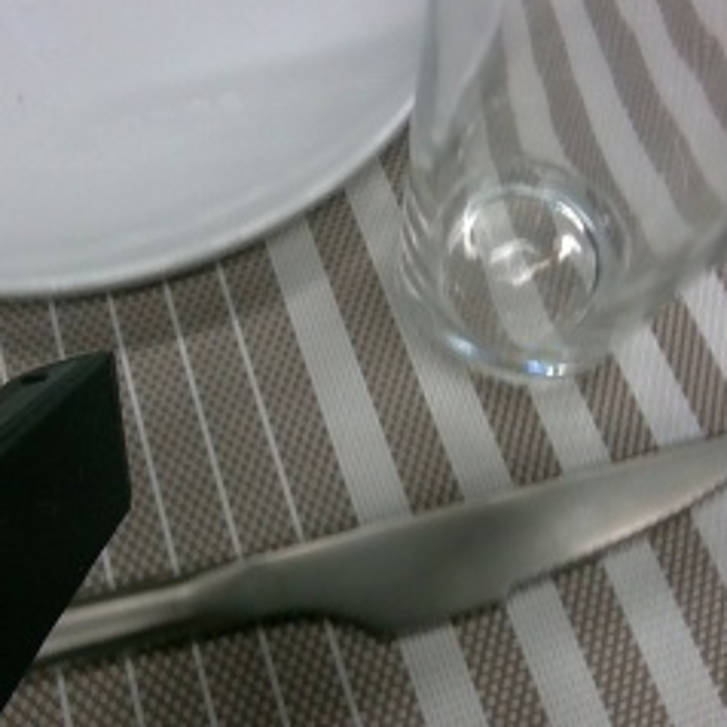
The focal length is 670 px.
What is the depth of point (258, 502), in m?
0.138
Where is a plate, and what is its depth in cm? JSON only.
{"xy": [13, 145], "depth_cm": 16.0}
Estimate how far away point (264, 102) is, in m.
0.166
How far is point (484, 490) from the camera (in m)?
0.141
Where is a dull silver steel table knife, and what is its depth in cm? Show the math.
Pixel: (395, 575)
Edges: (392, 523), (418, 623)
Apparent size = √((418 - 392)² + (623 - 523)²) = 103 px
Real size ≈ 2.0 cm
Depth = focal length × real size / apparent size = 670 × 2.0 / 103 = 13.0 cm
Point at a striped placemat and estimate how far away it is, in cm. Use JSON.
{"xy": [313, 429], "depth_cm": 14.4}
